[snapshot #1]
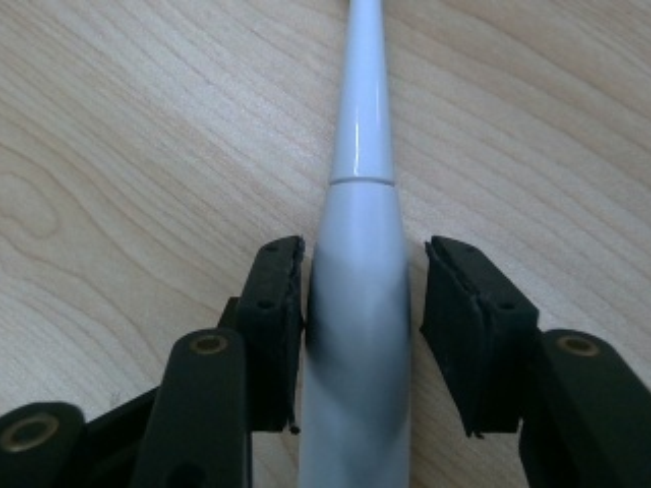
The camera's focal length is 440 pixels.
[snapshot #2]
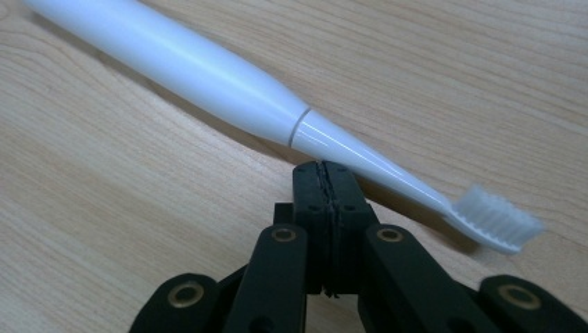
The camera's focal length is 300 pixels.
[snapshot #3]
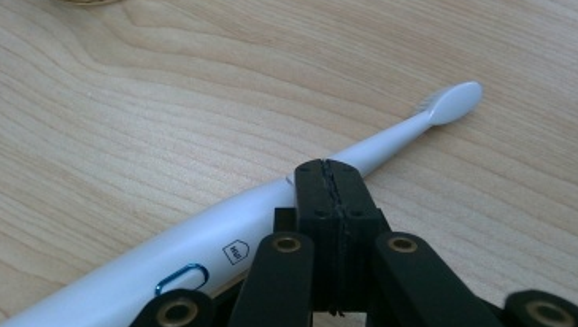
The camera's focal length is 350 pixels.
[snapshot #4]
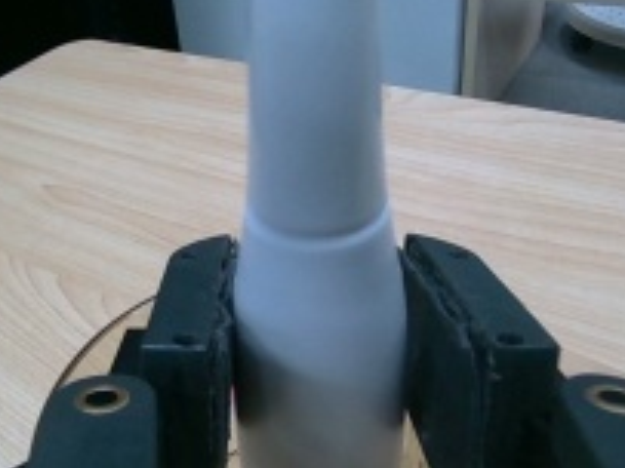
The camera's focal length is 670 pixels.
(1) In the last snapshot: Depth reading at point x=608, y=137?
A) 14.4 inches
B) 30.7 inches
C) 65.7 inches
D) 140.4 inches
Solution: A) 14.4 inches
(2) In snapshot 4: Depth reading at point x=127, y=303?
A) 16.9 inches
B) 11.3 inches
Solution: B) 11.3 inches
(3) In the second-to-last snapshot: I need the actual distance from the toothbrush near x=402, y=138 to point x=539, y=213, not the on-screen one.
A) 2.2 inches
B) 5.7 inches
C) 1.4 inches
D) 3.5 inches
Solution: A) 2.2 inches
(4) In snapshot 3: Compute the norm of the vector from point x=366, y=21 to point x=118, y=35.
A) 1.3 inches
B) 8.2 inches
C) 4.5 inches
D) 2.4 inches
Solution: C) 4.5 inches
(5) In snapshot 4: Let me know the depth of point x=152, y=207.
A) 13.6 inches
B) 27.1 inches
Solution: A) 13.6 inches
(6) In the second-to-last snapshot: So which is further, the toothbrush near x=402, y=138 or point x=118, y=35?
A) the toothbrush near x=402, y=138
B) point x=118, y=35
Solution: B) point x=118, y=35
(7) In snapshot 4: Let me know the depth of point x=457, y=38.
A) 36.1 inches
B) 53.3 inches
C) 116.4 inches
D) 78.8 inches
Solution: B) 53.3 inches
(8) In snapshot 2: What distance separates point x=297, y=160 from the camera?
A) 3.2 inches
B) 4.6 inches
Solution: B) 4.6 inches
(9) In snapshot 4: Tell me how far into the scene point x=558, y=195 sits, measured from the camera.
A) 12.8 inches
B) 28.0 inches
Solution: A) 12.8 inches
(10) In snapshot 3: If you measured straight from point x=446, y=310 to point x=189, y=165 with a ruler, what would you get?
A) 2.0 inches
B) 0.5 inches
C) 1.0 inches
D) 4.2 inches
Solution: D) 4.2 inches
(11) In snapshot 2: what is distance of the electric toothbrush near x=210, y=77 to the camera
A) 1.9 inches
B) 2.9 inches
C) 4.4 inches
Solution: C) 4.4 inches
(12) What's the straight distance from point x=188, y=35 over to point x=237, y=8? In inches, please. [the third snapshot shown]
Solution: 1.0 inches
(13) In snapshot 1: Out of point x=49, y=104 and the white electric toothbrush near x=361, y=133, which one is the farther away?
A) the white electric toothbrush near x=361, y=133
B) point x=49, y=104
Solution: B) point x=49, y=104
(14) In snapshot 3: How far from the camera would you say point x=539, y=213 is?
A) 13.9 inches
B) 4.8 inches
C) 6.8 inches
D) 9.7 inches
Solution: B) 4.8 inches
